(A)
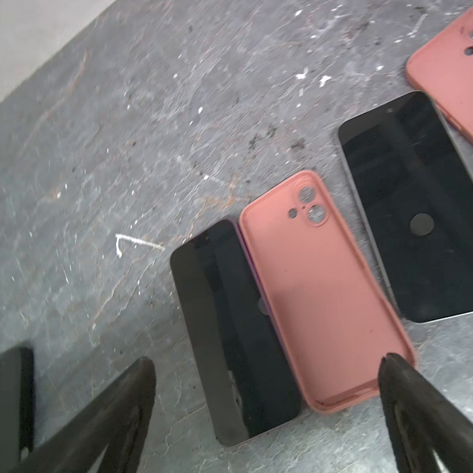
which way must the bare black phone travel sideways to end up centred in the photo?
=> Right
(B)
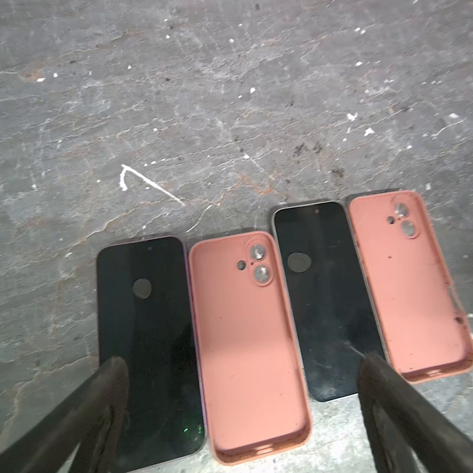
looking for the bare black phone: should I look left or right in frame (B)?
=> Right
